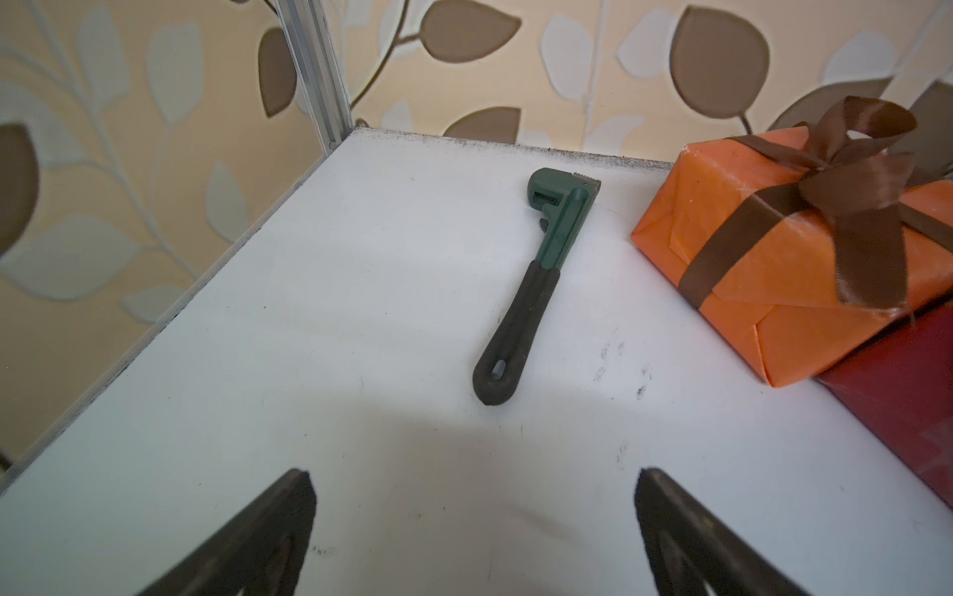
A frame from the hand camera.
left-right and up-down from the gripper's centerline to the brown bow: right: 0.168 m, then up: 0.065 m
end effector tip to the green wrench distance: 0.162 m
the brown bow distance from viewpoint: 0.148 m
